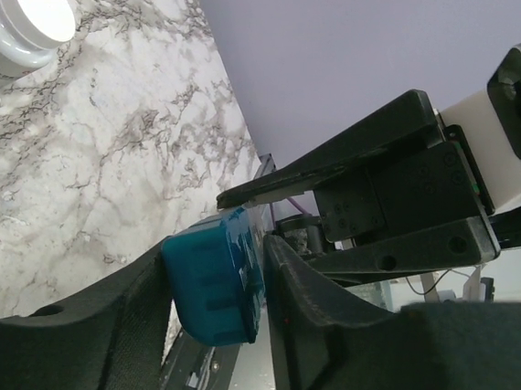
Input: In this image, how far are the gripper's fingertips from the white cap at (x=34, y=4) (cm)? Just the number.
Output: 16.3
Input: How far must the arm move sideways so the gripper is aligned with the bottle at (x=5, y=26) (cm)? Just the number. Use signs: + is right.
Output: -11.5
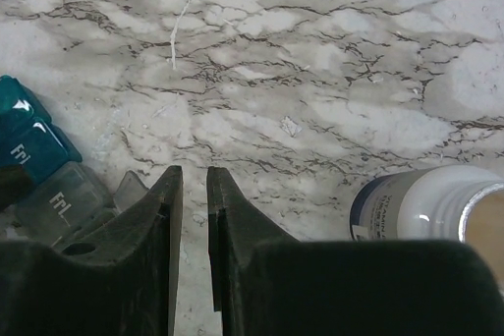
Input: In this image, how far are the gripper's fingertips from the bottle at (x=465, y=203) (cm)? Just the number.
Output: 9.1
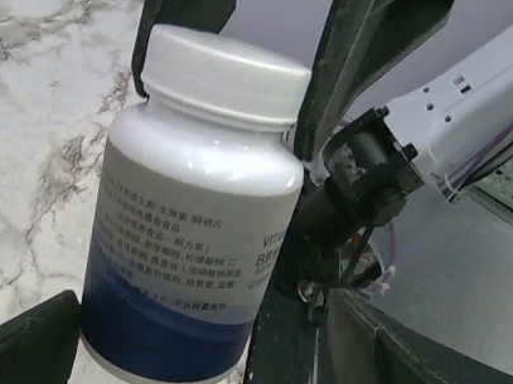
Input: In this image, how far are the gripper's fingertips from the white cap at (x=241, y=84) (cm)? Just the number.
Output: 7.1
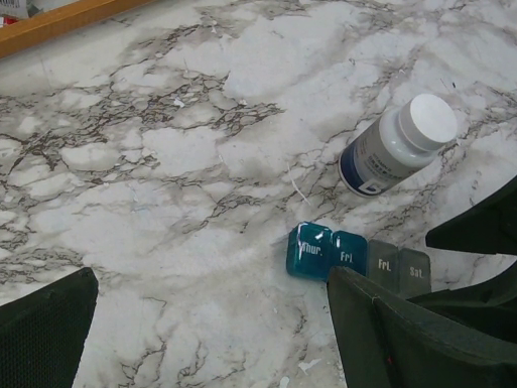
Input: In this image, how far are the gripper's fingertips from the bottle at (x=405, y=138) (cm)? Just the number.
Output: 19.2
